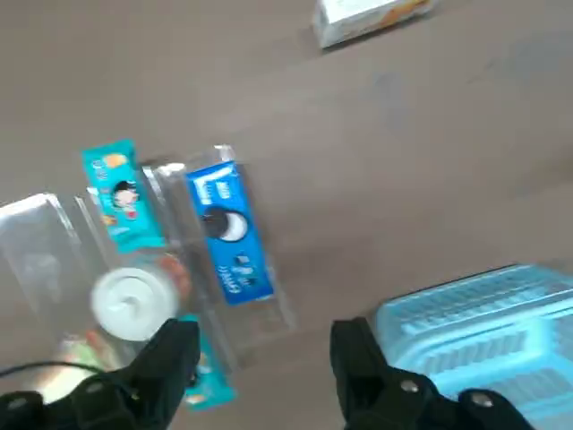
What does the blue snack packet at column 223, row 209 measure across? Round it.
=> About 7 cm.
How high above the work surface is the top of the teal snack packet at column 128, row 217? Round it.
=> About 13 cm.
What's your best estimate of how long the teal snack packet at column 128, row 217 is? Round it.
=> About 12 cm.
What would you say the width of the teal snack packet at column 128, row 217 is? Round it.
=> About 5 cm.
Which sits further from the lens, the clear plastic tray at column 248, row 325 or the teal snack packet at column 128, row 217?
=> The clear plastic tray.
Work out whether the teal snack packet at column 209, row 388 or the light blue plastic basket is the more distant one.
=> The light blue plastic basket.
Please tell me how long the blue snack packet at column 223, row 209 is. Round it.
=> About 17 cm.
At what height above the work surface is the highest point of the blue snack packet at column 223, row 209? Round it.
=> About 9 cm.
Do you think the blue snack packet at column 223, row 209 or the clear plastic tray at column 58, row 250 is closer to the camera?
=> The blue snack packet.
